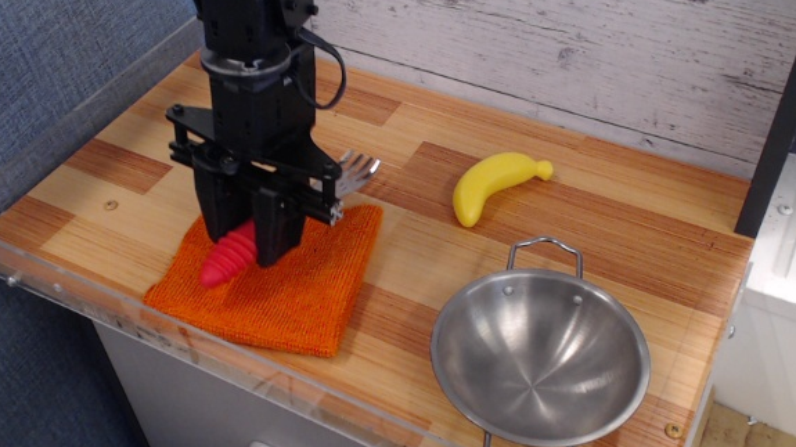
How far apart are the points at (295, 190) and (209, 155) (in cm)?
4.9
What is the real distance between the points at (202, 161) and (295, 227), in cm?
5.8
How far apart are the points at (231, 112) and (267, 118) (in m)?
0.016
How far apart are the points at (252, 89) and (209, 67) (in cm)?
2.0
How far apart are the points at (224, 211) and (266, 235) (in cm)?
3.6
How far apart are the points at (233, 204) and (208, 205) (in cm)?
1.8
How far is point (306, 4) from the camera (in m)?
0.379
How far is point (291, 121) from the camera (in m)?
0.406
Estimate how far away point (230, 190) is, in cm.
43.8
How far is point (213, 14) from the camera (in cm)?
35.8
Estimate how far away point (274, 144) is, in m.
0.401
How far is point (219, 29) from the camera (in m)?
0.362
